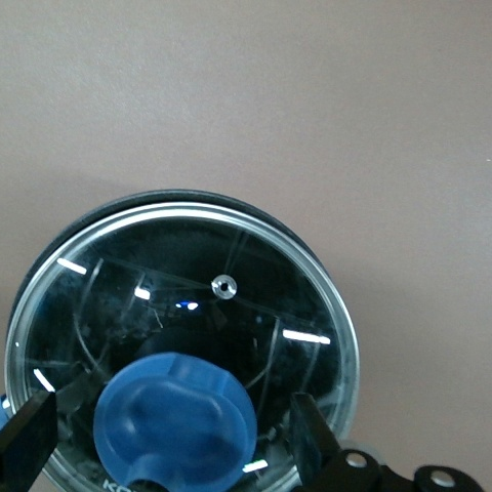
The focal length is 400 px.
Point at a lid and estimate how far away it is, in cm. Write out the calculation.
Location: (193, 274)
Opposite edges: (7, 342), (354, 339)
Apparent size = √((354 − 7)² + (342 − 339)²) = 347 px
Real size ≈ 16.7 cm
Depth = focal length × real size / apparent size = 400 × 16.7 / 347 = 19.3 cm
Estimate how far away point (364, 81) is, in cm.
25.6
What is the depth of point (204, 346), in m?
0.177
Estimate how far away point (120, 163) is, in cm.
26.1
